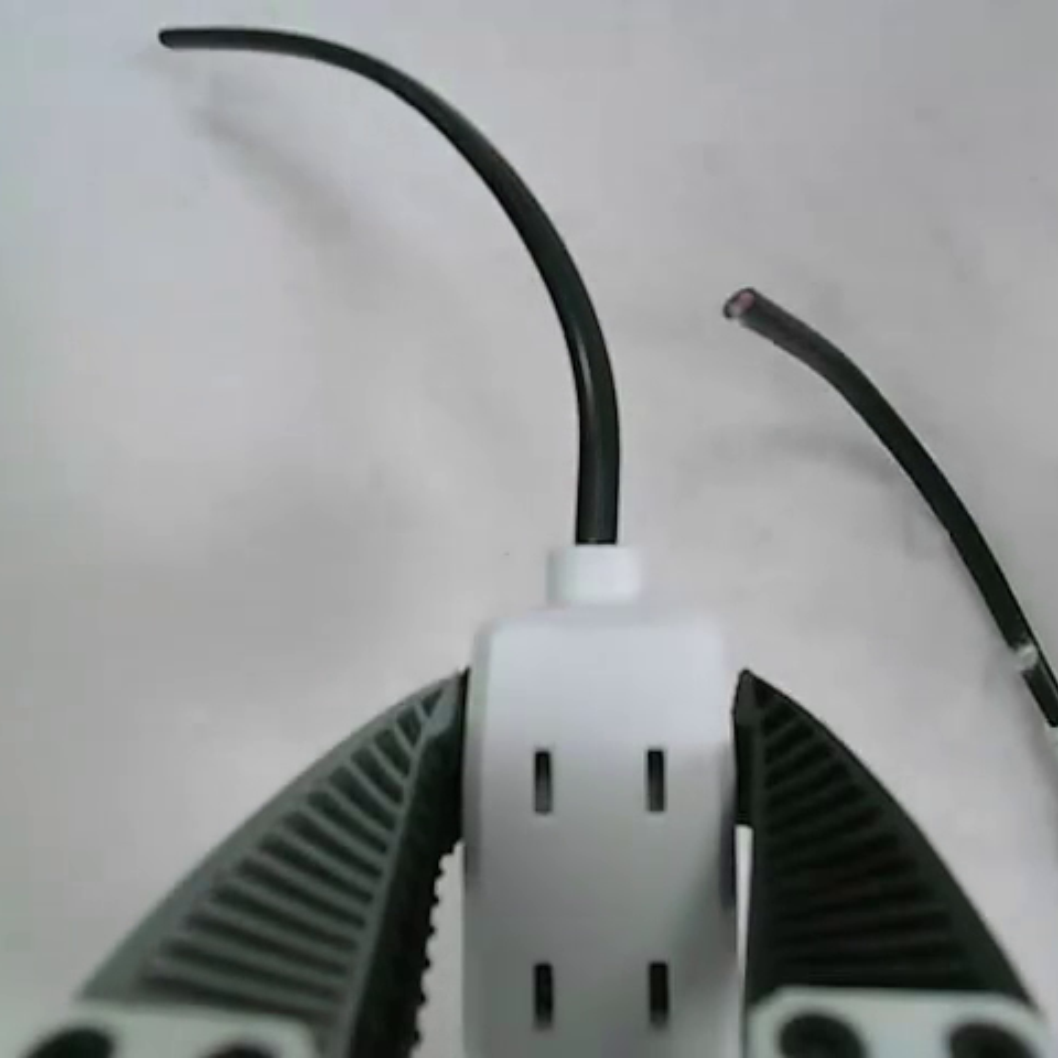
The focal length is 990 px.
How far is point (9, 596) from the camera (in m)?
0.21
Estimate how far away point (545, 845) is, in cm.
10.7
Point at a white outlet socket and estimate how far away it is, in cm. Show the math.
Location: (596, 884)
Edges: (463, 802), (730, 802)
Span in the image = 730 - 463 = 267 px
Physical span ~ 2.9 cm
Distance from the camera = focal length * physical span / span in the image = 990 * 2.9 / 267 = 10.8 cm
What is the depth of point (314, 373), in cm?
19.0
